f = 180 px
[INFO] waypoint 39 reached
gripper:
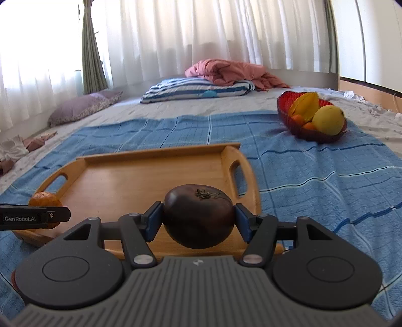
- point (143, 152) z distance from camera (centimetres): 37.0
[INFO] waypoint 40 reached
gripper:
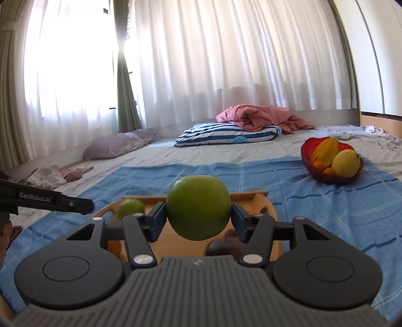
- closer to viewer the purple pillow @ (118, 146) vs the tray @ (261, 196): tray
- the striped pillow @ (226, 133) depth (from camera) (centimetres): 117.4
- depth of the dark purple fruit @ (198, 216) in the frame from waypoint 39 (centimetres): 11.6
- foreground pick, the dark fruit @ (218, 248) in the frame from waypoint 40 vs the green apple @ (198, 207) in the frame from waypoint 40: green apple
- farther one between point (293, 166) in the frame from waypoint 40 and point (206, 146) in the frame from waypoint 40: point (206, 146) in the frame from waypoint 40
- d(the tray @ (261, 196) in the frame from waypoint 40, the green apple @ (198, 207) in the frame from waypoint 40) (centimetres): 28.6
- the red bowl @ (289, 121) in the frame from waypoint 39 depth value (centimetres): 42.5
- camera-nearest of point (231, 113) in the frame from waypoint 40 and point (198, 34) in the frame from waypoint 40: point (231, 113) in the frame from waypoint 40
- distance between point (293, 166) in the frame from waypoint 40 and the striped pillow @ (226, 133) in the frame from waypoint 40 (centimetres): 65.6
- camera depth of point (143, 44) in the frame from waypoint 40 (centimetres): 161.7
